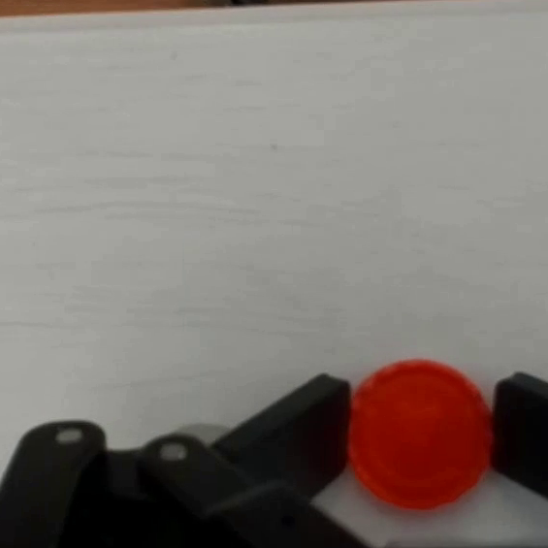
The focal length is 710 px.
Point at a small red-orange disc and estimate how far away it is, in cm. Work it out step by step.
Position in the image: (419, 435)
Opposite edges: (420, 359), (420, 511)
Size in the image = 511 - 359 = 152 px
Actual size ≈ 3.2 cm
Distance = focal length · actual size / size in the image = 710 · 3.2 / 152 = 14.9 cm
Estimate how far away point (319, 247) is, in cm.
15.7
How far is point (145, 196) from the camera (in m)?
0.158
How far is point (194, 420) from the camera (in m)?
0.157
